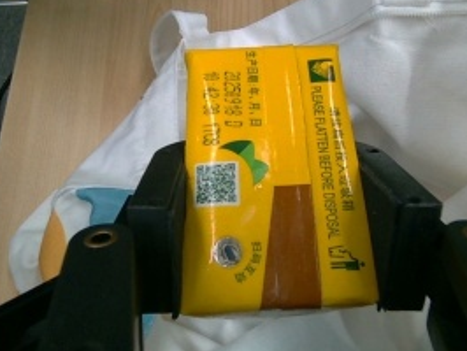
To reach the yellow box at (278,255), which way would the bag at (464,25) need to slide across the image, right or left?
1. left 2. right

1

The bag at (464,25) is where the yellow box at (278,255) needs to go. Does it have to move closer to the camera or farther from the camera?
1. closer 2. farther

2

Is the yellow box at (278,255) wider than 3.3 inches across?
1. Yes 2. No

2

